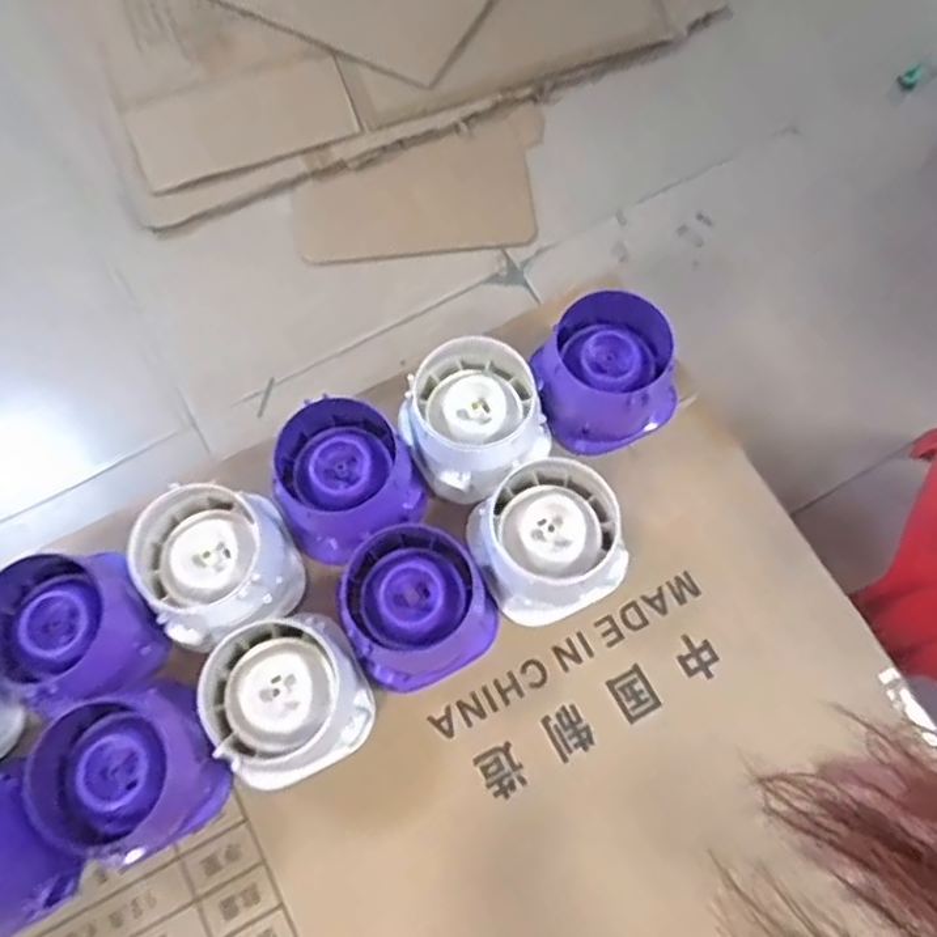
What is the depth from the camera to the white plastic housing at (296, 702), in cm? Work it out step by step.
Edges: (207, 738), (359, 664)
Actual size parallel to the image plane ≈ 14.7 cm
Size in the image = √((359 − 207)² + (738 − 664)²) = 169 px
Focal length ≈ 830 px
Distance from the camera = focal length × actual size / size in the image = 830 × 14.7 / 169 = 72.2 cm
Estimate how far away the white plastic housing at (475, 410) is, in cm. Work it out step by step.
Edges: (435, 348), (507, 474)
Actual size parallel to the image plane ≈ 14.2 cm
Size in the image = √((507 − 435)² + (474 − 348)²) = 145 px
Distance from the camera = focal length × actual size / size in the image = 830 × 14.2 / 145 = 81.3 cm
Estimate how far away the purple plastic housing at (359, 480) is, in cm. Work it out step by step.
Edges: (299, 409), (374, 534)
Actual size parallel to the image plane ≈ 14.0 cm
Size in the image = √((374 − 299)² + (534 − 409)²) = 146 px
Distance from the camera = focal length × actual size / size in the image = 830 × 14.0 / 146 = 79.6 cm
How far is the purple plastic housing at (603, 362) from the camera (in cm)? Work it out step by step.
Edges: (603, 290), (603, 454)
Actual size parallel to the image plane ≈ 16.4 cm
Size in the image = 454 − 290 = 164 px
Distance from the camera = focal length × actual size / size in the image = 830 × 16.4 / 164 = 83.0 cm
